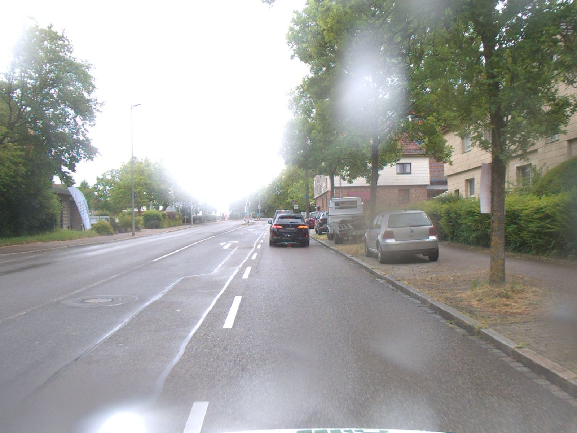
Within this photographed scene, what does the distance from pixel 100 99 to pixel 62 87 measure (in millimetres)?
2623

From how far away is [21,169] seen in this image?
30.4m

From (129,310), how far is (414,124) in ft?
46.0

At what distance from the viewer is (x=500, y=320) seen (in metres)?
7.62

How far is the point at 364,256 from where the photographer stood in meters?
19.2

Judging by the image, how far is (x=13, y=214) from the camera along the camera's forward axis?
3926 centimetres

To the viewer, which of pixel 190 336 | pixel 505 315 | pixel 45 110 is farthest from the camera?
pixel 45 110

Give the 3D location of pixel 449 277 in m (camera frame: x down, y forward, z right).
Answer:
(1.24, 12.38, 3.46)

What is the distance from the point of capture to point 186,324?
7966 millimetres

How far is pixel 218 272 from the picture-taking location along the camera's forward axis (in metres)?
15.4

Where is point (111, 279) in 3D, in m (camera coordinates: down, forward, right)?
(1.41, 14.00, -4.18)

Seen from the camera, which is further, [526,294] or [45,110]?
[45,110]

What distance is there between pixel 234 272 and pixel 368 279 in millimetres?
3720

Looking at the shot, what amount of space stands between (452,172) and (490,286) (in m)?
28.5

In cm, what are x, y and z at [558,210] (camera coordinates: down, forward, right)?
(-13, 1376, 650)

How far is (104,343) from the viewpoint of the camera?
7.04m

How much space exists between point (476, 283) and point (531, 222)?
5.04 meters

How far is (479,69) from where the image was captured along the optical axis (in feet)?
31.2

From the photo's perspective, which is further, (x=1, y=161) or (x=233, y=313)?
(x=1, y=161)

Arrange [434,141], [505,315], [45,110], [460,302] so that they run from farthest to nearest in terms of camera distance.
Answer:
[45,110] > [434,141] > [460,302] > [505,315]

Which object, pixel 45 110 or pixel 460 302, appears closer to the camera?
pixel 460 302

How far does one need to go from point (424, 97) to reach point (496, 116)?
9.99 meters

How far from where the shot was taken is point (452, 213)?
21.4 meters
